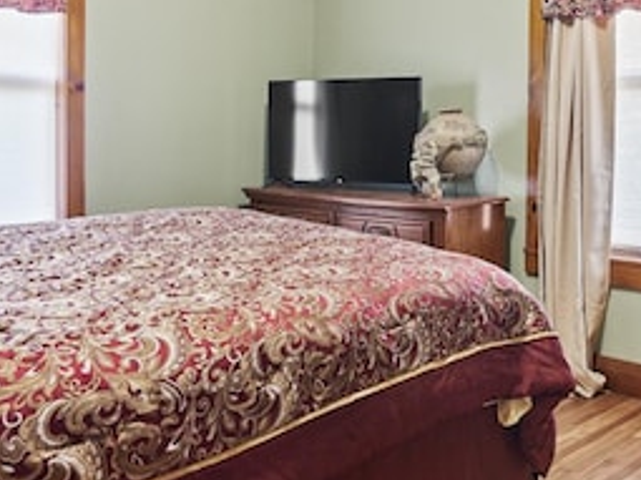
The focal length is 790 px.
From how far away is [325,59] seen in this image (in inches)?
192

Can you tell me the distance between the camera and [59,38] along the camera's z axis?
4.07 metres

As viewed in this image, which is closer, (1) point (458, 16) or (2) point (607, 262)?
(2) point (607, 262)

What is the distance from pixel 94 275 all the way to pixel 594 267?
7.29ft

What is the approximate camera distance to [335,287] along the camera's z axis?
6.17 ft

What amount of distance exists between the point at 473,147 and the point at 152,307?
2.40m

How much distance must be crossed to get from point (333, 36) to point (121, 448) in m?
3.77

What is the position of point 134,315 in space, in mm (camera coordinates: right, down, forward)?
(-355, 146, 1680)

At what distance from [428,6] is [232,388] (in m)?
3.15

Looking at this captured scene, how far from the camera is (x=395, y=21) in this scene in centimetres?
438

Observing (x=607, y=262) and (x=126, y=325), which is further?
(x=607, y=262)

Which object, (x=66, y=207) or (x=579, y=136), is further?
(x=66, y=207)

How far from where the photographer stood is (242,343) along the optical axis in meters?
1.59

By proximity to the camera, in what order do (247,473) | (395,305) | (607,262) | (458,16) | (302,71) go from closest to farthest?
(247,473) < (395,305) < (607,262) < (458,16) < (302,71)

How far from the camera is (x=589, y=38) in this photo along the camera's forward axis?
3.38 meters

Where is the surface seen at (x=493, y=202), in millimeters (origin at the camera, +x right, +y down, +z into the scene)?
(837, -181, 3714)

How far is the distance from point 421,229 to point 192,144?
1.56m

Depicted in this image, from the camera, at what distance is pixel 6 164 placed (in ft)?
13.2

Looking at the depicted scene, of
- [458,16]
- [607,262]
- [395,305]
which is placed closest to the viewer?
[395,305]

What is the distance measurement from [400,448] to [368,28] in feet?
10.4

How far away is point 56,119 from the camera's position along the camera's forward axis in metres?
4.12

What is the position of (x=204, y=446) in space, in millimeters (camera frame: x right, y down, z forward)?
(-195, 365, 1502)

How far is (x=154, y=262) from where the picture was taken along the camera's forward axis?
225 cm
